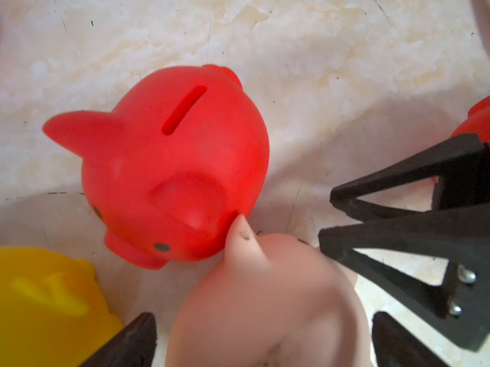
How much should the end effector move right or left, up or down, and forward or back to get to the yellow pig near [16, 311], in centimetres? Leave out the unit. Positive means left and up and forward. -> 10.7, 0.2, 0.5
How far are the gripper fingertips from the red pig near [181, 164], in centimetres? Leave out the unit. -> 7.4
